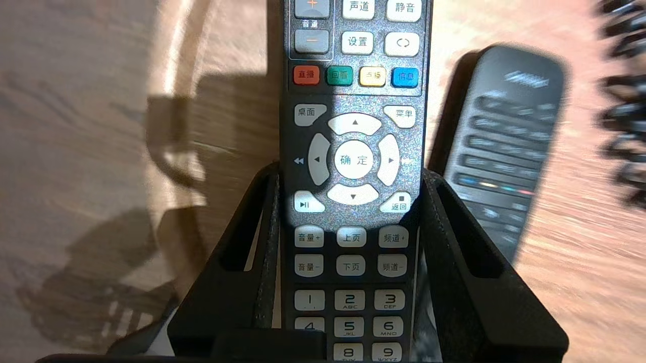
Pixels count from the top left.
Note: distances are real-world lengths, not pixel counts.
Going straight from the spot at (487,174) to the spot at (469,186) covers 0.4 inches.
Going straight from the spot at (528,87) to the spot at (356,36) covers 3.9 inches.
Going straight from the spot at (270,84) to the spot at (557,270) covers 7.3 inches.
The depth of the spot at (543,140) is 5.8 inches.
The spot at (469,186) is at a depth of 5.8 inches.
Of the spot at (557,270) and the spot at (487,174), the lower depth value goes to the spot at (487,174).
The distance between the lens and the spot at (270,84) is 6.0 inches.
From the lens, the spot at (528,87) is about 5.6 inches away.
